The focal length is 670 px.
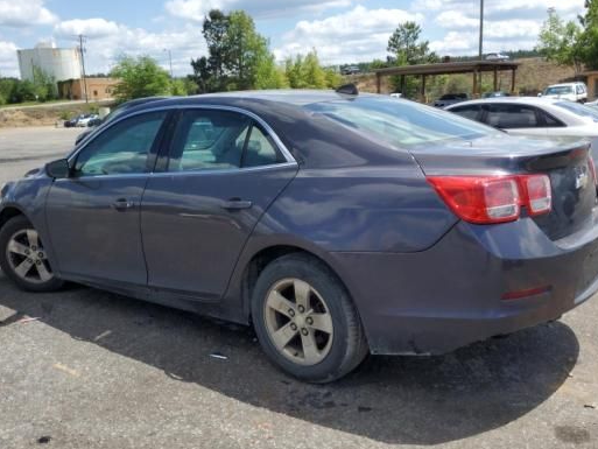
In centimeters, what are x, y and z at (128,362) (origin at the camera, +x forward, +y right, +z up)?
(402, -103, -83)

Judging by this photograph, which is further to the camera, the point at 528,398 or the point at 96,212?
the point at 96,212

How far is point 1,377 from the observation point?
3.83m

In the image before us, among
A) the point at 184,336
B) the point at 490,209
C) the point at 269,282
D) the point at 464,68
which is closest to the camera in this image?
the point at 490,209

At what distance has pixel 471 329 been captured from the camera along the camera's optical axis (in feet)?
10.3

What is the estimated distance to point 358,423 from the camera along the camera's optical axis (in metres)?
3.22

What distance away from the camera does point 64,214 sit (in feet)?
15.7

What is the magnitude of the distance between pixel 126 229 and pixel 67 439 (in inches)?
63.1

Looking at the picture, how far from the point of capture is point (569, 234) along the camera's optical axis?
342cm

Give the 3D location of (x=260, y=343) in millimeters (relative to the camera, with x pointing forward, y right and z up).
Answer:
(3913, -226, -699)

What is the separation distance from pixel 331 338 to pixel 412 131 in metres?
1.30

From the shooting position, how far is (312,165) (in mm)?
3544

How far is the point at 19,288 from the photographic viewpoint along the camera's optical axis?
18.0 ft

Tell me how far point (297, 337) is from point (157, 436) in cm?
95

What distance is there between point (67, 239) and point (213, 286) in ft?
4.91

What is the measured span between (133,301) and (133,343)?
0.86 meters

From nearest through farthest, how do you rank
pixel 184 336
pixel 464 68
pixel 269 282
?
pixel 269 282
pixel 184 336
pixel 464 68

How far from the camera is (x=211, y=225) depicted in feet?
12.7

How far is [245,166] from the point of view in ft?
12.6

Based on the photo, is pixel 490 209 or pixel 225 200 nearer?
pixel 490 209

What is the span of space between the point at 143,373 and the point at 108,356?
1.30ft

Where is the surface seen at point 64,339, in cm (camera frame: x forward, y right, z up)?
(440, -156, -77)

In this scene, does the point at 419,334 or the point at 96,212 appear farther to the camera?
the point at 96,212
